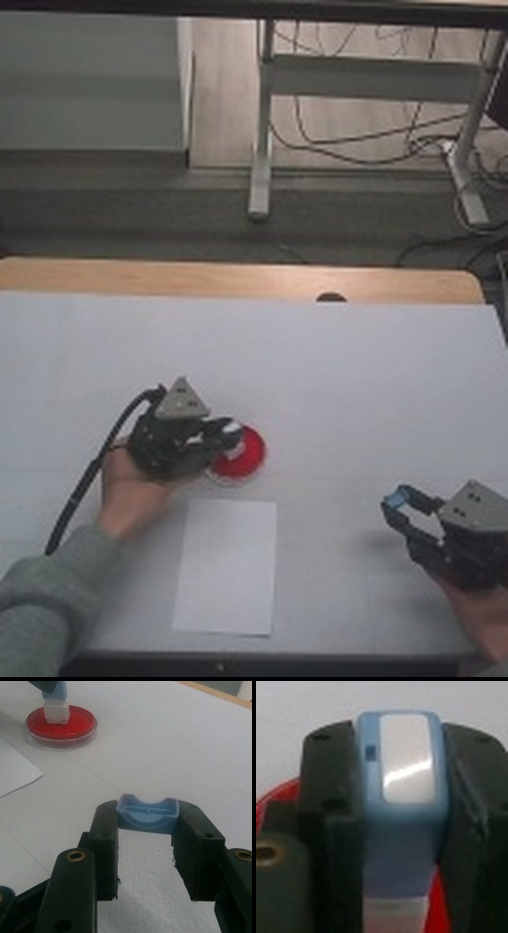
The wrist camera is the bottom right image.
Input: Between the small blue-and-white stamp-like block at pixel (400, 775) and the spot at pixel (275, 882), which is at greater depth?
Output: The farther one is the small blue-and-white stamp-like block at pixel (400, 775).
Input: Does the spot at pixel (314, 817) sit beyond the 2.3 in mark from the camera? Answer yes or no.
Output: Yes.
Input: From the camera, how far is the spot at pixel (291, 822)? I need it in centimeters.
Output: Somewhere near 9.1 cm.
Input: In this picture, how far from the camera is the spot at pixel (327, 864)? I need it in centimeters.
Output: Maybe 8.3 cm.
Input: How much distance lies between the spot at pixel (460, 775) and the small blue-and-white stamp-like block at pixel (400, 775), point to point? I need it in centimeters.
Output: About 1.1 cm apart.
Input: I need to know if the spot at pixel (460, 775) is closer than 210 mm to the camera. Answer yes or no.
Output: Yes.
